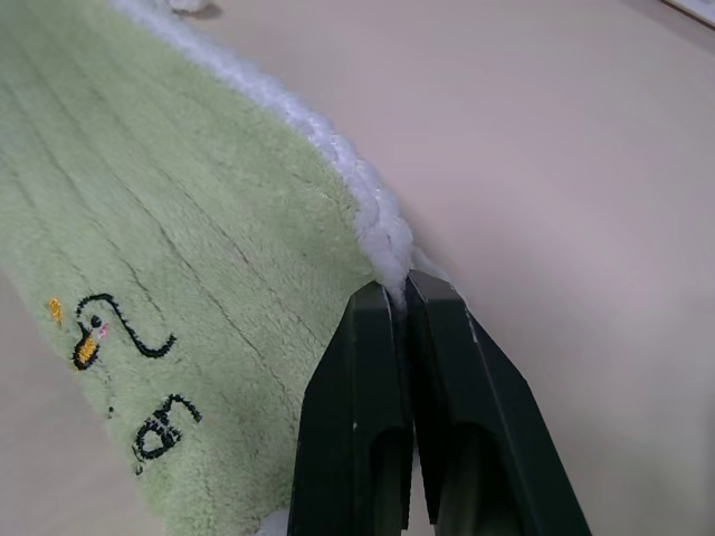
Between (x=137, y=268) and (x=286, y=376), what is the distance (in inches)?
2.07

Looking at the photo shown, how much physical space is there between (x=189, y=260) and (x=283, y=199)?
3.0 centimetres

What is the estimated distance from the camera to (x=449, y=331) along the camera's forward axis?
0.07 m

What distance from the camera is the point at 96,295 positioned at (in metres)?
0.12

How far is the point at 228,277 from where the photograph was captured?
0.11m

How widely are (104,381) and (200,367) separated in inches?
1.10

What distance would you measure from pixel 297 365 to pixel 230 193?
5.1 centimetres

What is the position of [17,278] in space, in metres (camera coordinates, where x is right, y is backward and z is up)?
(-0.095, -0.124, -0.003)

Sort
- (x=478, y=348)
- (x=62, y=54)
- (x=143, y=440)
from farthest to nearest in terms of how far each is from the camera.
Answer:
(x=62, y=54) → (x=143, y=440) → (x=478, y=348)

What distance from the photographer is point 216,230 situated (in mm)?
118

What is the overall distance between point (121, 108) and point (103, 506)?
116 mm

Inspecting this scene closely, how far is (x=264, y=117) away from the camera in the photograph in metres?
0.12

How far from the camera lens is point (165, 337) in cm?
10.9

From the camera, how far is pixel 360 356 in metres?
0.07

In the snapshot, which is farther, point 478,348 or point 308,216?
point 308,216

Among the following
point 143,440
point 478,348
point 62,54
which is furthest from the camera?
point 62,54

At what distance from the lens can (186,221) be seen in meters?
0.12

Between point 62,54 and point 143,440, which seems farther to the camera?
point 62,54

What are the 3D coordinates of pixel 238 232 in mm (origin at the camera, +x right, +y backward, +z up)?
(-30, -116, 9)

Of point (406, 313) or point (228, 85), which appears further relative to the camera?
point (228, 85)

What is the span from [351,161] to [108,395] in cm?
8.3

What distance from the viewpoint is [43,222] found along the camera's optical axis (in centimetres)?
12.8

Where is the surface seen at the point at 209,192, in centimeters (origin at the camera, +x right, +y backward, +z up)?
(-4.0, -12.3, 2.1)
